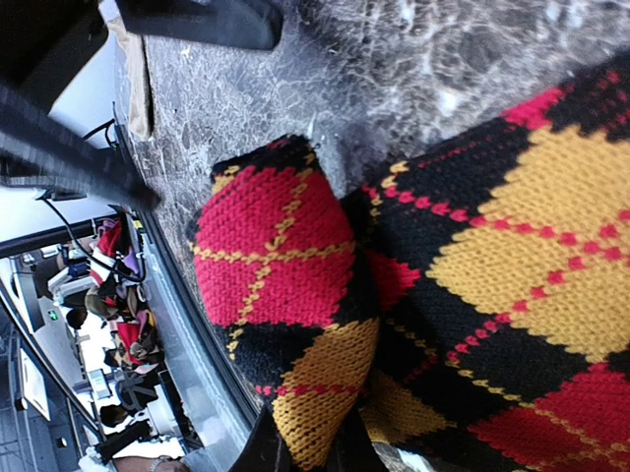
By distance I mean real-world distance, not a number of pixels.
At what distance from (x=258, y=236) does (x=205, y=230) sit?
12mm

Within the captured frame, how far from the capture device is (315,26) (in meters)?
0.078

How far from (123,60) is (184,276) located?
0.353m

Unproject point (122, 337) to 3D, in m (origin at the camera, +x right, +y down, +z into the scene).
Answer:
(-0.376, 0.210, 0.602)

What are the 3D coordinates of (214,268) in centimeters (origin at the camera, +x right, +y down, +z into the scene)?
(-1.9, 0.7, 6.8)

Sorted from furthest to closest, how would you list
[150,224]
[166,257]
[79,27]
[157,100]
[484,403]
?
[150,224] → [166,257] → [157,100] → [79,27] → [484,403]

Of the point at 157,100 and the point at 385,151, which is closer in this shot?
the point at 385,151

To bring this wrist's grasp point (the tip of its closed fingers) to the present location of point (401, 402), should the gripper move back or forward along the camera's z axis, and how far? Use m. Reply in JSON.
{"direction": "back", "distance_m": 0.019}

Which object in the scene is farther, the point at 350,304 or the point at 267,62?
the point at 267,62

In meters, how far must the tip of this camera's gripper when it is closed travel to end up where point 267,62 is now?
0.110

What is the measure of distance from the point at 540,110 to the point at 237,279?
6.2 centimetres

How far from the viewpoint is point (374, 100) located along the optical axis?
0.230ft

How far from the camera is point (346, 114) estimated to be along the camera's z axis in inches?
3.07

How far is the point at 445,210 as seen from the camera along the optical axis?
0.053 m

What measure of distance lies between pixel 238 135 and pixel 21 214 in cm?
74.2

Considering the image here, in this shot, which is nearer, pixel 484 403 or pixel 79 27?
pixel 484 403

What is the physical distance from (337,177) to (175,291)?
0.287 m

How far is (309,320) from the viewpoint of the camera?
6.7cm

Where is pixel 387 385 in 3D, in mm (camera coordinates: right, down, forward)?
(20, 37, 77)

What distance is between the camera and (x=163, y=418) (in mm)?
826

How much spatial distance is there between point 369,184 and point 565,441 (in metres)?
0.070

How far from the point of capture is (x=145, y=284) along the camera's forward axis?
1.893ft

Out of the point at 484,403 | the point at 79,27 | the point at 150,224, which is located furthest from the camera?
the point at 150,224

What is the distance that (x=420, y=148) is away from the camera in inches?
2.50

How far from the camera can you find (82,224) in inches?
26.12

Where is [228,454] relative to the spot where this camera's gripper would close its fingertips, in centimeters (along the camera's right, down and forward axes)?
(-9.3, 21.1, 24.5)

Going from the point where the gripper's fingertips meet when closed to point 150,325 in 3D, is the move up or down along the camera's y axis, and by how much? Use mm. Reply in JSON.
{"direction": "down", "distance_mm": 132}
